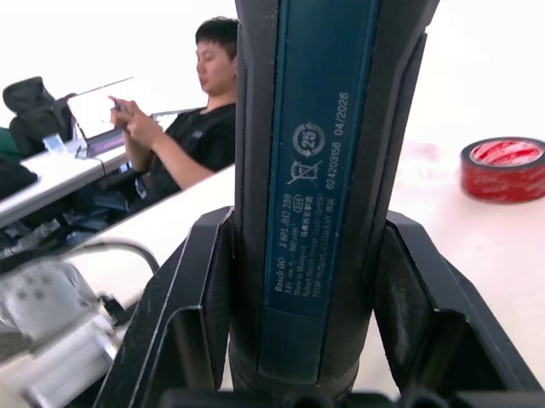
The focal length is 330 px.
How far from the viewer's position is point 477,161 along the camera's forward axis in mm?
333

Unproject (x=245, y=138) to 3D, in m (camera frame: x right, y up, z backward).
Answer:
(-0.005, 0.012, -0.065)

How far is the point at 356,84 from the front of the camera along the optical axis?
5.8 cm

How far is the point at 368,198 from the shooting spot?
6.4 cm

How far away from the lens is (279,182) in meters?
0.06

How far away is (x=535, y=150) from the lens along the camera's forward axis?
33.1 cm

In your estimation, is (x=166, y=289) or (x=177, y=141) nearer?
(x=166, y=289)

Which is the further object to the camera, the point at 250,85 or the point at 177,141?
the point at 177,141

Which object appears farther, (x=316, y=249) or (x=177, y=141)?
(x=177, y=141)

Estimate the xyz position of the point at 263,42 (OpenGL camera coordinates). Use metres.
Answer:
(-0.002, 0.028, -0.059)

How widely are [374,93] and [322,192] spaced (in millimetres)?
20

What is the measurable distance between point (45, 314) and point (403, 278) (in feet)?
0.69

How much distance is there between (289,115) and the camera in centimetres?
6.0

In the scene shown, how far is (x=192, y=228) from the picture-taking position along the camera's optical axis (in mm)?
75

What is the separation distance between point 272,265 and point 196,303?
1.9cm

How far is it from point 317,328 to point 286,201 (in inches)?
1.25

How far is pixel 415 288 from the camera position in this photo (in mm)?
60

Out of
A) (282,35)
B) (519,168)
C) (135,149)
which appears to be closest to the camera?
(282,35)

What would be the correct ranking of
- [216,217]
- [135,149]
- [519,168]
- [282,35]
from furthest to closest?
1. [135,149]
2. [519,168]
3. [216,217]
4. [282,35]

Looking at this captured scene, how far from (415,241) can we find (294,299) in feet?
0.09

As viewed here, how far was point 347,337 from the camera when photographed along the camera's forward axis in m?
0.08

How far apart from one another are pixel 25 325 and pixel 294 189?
7.76 inches

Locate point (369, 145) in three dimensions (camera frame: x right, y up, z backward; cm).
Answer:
(1.8, 1.0, -6.1)
